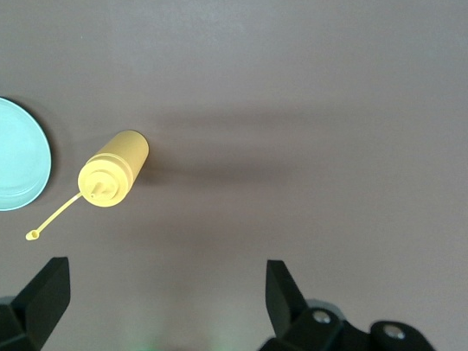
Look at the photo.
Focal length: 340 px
Input: Give me the depth of the yellow bottle at column 114, row 168. Roughly is fine. Tell me briefly.
Output: 39 cm or so.
Input: What planar nudge makes the fingers point straight at the yellow bottle at column 114, row 168? Roughly is fine. Tell me briefly.
Output: 8 cm left and 1 cm up, roughly.
